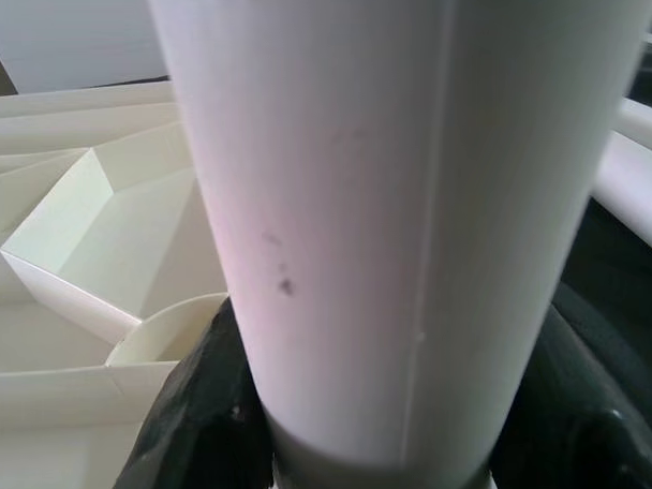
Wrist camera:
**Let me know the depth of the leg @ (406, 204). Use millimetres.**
48 millimetres

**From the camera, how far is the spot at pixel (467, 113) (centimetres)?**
4.3 centimetres

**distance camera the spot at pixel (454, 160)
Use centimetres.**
4.5 centimetres

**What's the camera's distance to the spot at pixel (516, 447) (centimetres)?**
5.9 centimetres

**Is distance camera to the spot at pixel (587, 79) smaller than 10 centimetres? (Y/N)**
Y

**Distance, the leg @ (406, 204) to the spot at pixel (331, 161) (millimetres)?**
10 millimetres

